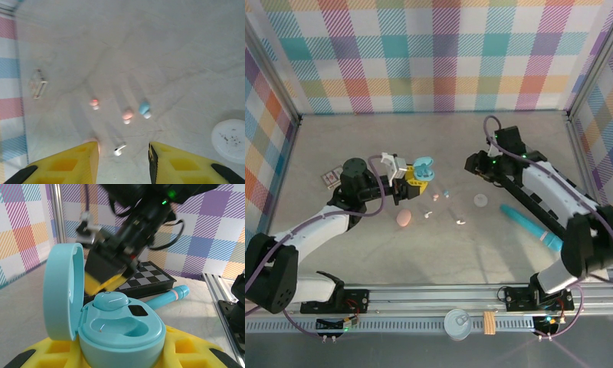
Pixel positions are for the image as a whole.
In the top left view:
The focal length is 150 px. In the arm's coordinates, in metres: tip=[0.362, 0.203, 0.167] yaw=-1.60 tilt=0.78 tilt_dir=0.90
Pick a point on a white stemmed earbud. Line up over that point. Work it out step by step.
White stemmed earbud: pixel (119, 150)
Where the gripper would land: (189, 114)
Gap right in the image ≈ -0.133 m
Gap up in the image ≈ -0.085 m
Image right, in the arm's axes = (cos(yaw), sin(yaw)) = (cos(-1.60), sin(-1.60)) = (-0.029, -1.000)
Image up, in the arm's axes = (-sin(yaw), cos(yaw)) = (1.000, -0.029)
Move = gap right · image right + gap up · image up = -0.133 · (-0.029, -1.000) + (-0.085) · (1.000, -0.029) = (-0.081, 0.135) m
Goal = tip + move = (0.362, 0.203) + (-0.081, 0.135) = (0.281, 0.338) m
Distance to move = √((-0.081)² + 0.135²) = 0.157 m
Lined up already (within 0.02 m)? 0.157 ≥ 0.02, so no
